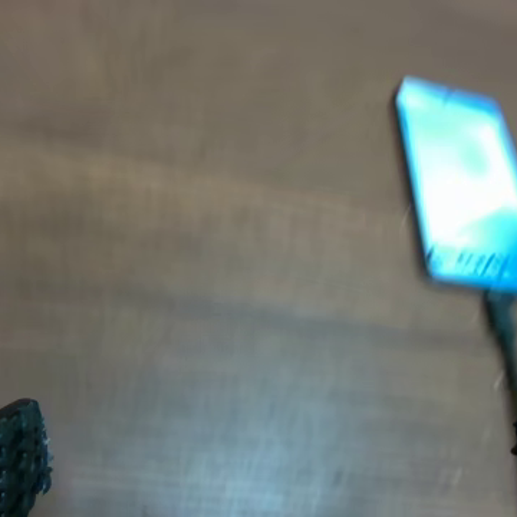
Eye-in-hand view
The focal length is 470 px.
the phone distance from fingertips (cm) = 18.9
